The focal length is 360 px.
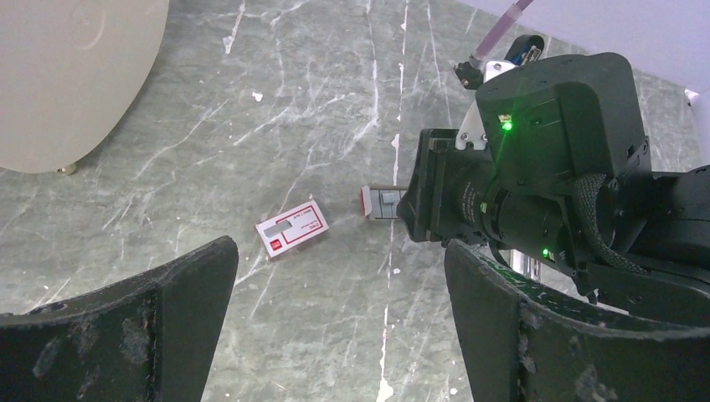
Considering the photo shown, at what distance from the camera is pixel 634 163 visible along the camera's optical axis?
0.594ft

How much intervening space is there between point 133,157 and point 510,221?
35.6 cm

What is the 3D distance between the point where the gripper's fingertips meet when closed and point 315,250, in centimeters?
24.8

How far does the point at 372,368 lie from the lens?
1.225 feet

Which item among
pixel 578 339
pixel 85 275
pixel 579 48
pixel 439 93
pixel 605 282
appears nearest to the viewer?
pixel 578 339

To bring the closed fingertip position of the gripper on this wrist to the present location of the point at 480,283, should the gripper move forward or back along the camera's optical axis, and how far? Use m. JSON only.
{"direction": "back", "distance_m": 0.043}

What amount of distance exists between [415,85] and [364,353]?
0.354m

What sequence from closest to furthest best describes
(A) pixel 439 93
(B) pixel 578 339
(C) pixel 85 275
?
(B) pixel 578 339 → (C) pixel 85 275 → (A) pixel 439 93

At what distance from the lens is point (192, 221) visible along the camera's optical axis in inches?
14.32

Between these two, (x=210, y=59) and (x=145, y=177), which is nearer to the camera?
(x=145, y=177)

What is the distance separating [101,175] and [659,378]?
0.421 meters

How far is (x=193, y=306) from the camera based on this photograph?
0.356 ft

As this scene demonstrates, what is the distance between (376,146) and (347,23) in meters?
0.187

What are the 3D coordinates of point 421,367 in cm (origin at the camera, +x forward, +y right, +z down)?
(38.8, 7.3, 17.7)

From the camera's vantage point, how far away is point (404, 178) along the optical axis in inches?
17.88

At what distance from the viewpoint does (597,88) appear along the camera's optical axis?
0.160 meters

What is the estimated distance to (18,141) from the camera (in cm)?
24.2

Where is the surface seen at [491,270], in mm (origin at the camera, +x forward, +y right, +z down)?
(105, 40, 19)

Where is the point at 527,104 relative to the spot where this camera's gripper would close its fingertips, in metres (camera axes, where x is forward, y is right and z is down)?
(0.029, 0.092, -0.066)

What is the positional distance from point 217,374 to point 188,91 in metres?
0.298

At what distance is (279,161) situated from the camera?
41.0cm

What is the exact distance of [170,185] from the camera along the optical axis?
14.47 inches

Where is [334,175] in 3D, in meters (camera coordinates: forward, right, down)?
(0.426, -0.023, -0.033)

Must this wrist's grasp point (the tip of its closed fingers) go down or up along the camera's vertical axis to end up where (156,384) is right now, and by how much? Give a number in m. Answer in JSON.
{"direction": "down", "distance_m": 0.028}

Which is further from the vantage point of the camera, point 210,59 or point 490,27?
point 490,27

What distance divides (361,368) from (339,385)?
0.091ft
